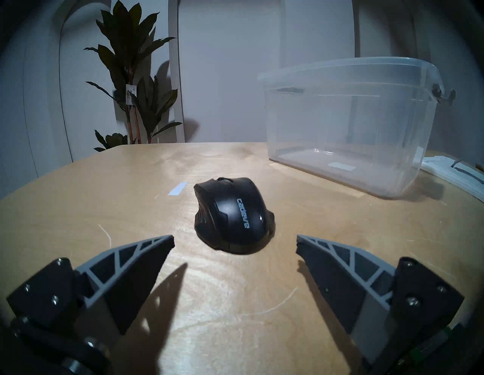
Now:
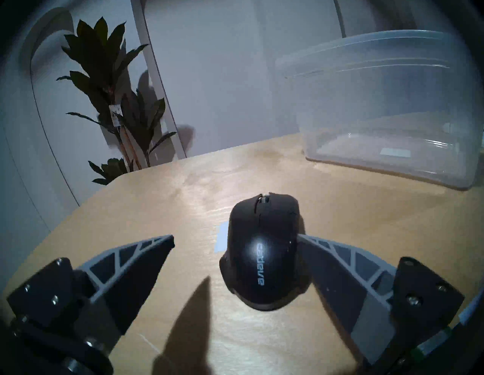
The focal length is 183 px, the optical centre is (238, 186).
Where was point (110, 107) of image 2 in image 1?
[127, 86]
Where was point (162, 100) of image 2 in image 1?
[175, 90]
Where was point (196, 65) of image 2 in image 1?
[215, 67]
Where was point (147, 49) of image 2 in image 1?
[173, 42]
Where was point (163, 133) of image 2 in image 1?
[169, 121]
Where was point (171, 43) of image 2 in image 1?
[197, 41]
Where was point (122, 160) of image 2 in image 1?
[125, 137]
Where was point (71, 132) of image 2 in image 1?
[85, 100]
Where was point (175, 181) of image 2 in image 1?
[162, 155]
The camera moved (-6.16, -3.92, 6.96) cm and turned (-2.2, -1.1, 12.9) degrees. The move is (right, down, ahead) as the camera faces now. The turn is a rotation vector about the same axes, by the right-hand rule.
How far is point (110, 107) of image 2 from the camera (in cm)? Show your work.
Same point in image 1: (127, 86)
Lens distortion: too large to triangulate
Depth ≈ 95.4 cm
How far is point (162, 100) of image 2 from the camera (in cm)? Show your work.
Same point in image 1: (175, 90)
Lens distortion: too large to triangulate
Depth ≈ 106.2 cm
